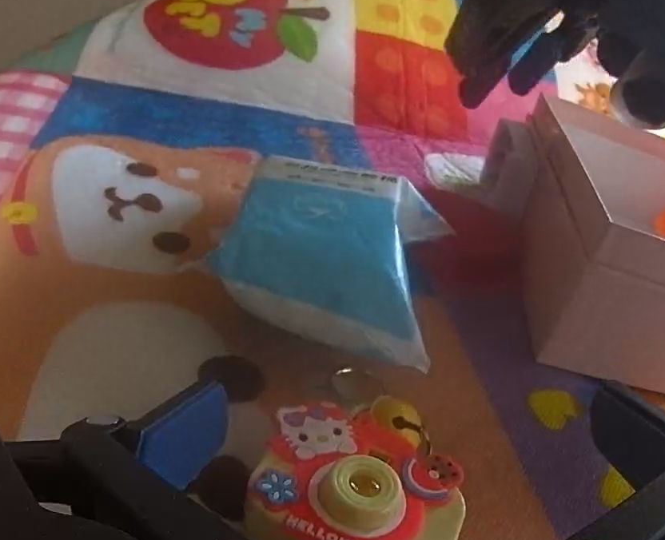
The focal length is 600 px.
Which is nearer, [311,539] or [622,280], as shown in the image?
[311,539]

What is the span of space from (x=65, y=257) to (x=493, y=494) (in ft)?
0.589

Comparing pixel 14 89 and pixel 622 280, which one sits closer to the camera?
pixel 622 280

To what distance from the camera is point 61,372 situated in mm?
175

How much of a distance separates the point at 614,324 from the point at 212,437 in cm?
16.3

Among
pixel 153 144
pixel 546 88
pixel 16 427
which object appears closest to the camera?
pixel 16 427

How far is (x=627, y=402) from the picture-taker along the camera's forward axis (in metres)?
0.111

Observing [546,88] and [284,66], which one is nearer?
[284,66]

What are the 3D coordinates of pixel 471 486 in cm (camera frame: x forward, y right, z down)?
(17.7, 4.2, 6.9)

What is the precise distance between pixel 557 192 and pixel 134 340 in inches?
7.73

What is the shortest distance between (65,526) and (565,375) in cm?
21.1

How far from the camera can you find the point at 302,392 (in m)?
0.198

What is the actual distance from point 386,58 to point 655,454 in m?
0.406

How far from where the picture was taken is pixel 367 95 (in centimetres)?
43.1

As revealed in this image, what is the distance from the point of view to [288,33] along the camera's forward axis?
16.87 inches

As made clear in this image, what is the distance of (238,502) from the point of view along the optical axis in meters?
0.156

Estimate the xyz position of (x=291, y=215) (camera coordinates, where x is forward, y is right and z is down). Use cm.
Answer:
(20.3, -1.4, -1.9)

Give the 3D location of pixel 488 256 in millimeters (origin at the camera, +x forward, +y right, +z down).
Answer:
(303, 81, -7)

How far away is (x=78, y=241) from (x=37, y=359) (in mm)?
69

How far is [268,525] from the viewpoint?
0.135m

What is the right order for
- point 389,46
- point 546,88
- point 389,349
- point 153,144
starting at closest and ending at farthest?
point 389,349 → point 153,144 → point 389,46 → point 546,88

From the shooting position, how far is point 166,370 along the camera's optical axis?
0.190m

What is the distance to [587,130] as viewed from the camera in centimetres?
34.1
